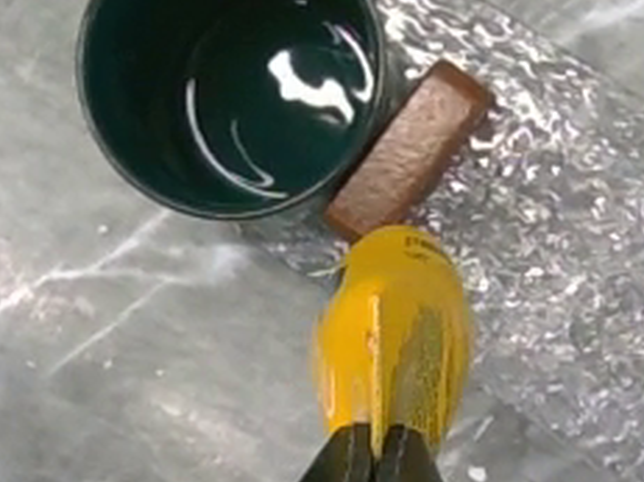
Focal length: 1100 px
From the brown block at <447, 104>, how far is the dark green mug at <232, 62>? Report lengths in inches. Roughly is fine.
Taking depth into account, the brown block at <447, 104> and the dark green mug at <232, 62> are 4 in apart.
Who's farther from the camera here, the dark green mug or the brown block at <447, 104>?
When the dark green mug and the brown block at <447, 104> are compared by camera distance, the farther is the dark green mug.
